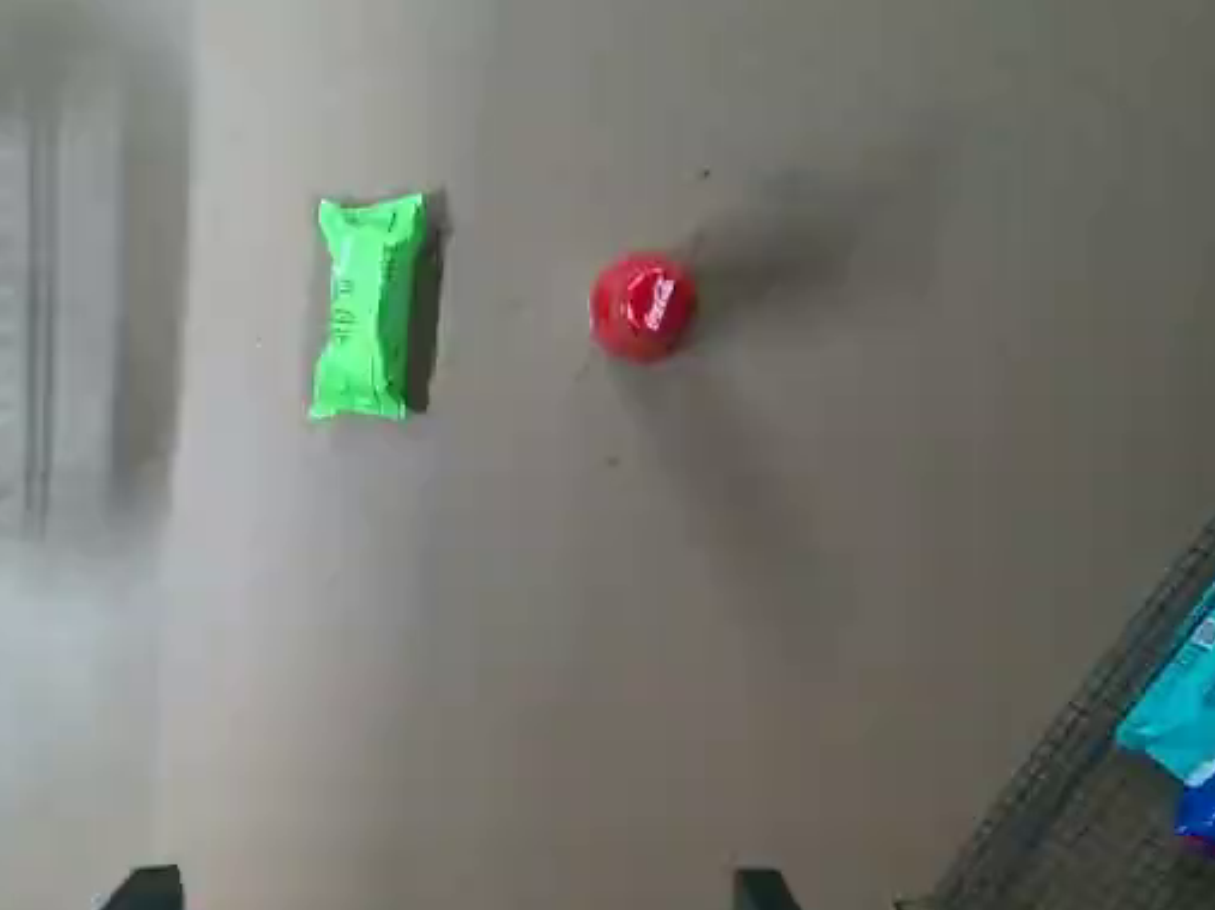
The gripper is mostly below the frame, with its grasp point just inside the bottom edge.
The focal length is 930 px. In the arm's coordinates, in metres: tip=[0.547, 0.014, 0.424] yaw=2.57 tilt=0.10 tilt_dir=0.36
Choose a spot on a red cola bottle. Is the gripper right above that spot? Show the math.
Red cola bottle: at (645, 305)
Spot straight below the gripper: (547, 505)
Offset right in the picture: about 0.044 m
Offset up in the picture: about 0.107 m
Picture right, in the arm's axes = (cos(yaw), sin(yaw)) = (cos(2.57), sin(2.57)) = (-0.841, 0.541)
Picture up, in the arm's axes = (-sin(yaw), cos(yaw)) = (-0.541, -0.841)
Move = offset right * picture right + offset up * picture up = 0.044 * (-0.841, 0.541) + 0.107 * (-0.541, -0.841) = (-0.095, -0.066) m
New position = tip + move = (0.547, 0.014) + (-0.095, -0.066) = (0.452, -0.052) m
Length of the move = sqrt((-0.095)^2 + (-0.066)^2) = 0.116 m
Lined up (within 0.02 m)? 0.116 >= 0.02, so no
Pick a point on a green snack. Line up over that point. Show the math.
Green snack: at (372, 305)
Spot straight below the gripper: (547, 505)
Offset right in the picture: about -0.095 m
Offset up in the picture: about 0.118 m
Picture right, in the arm's axes = (cos(yaw), sin(yaw)) = (cos(2.57), sin(2.57)) = (-0.841, 0.541)
Picture up, in the arm's axes = (-sin(yaw), cos(yaw)) = (-0.541, -0.841)
Move = offset right * picture right + offset up * picture up = -0.095 * (-0.841, 0.541) + 0.118 * (-0.541, -0.841) = (0.016, -0.151) m
New position = tip + move = (0.547, 0.014) + (0.016, -0.151) = (0.563, -0.137) m
Length of the move = sqrt(0.016^2 + (-0.151)^2) = 0.152 m
Lined up to begin with (within 0.02 m)? 0.152 >= 0.02, so no
